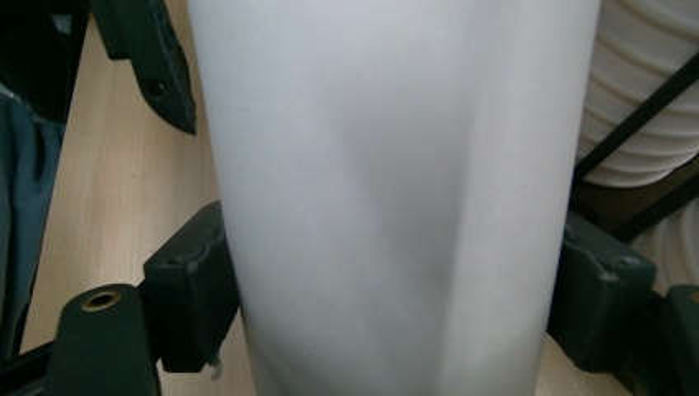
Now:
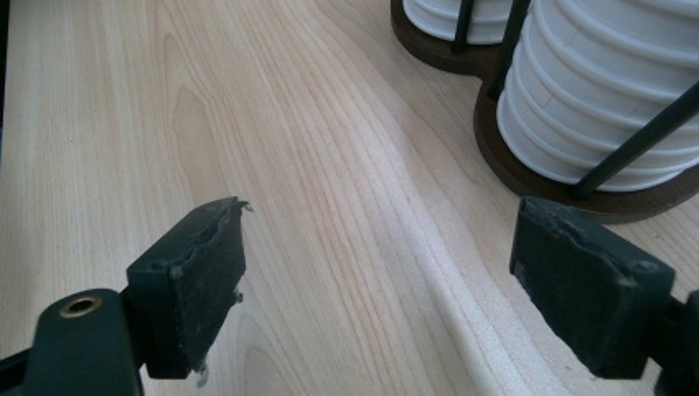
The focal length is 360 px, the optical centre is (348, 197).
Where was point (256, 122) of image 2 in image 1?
hidden
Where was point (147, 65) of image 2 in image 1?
hidden
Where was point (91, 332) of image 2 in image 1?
on the gripper
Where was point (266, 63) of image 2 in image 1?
hidden
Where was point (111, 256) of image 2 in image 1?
hidden
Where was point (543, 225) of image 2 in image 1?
on the gripper
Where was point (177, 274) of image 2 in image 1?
on the gripper
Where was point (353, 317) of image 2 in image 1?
out of view
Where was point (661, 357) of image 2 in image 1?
on the gripper
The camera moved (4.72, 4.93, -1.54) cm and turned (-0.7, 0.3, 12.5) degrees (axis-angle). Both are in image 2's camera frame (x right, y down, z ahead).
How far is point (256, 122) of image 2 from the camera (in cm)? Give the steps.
Match in image 1: hidden, so can't triangulate
Depth ≈ 21.4 cm
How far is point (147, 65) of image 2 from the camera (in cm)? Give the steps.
Match in image 1: hidden, so can't triangulate
Depth ≈ 25.1 cm
